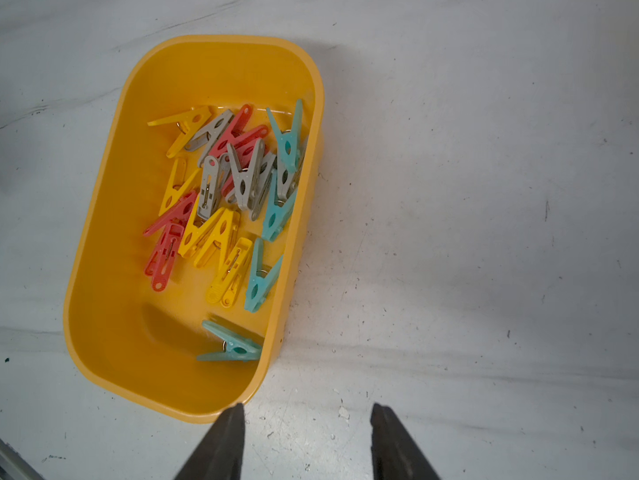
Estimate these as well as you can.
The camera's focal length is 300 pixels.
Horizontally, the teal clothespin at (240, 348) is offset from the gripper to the left.
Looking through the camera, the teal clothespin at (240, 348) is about 24.2 cm away.
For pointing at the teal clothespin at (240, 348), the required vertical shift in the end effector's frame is down.
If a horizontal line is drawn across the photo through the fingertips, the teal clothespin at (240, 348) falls above it.
